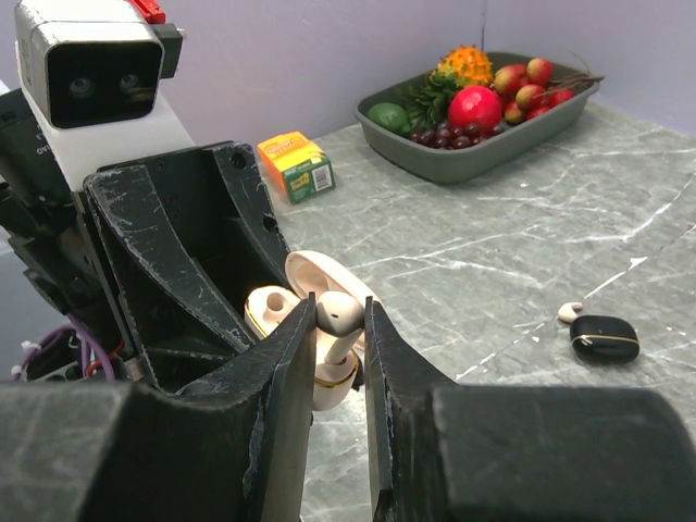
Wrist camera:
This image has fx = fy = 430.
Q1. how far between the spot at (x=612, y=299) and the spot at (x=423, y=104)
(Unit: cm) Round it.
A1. Best guess: 42 cm.

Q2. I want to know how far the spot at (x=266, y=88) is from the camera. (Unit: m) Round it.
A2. I'd say 0.70 m.

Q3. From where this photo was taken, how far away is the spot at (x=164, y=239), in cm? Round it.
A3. Approximately 17 cm.

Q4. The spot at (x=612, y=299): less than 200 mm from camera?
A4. No

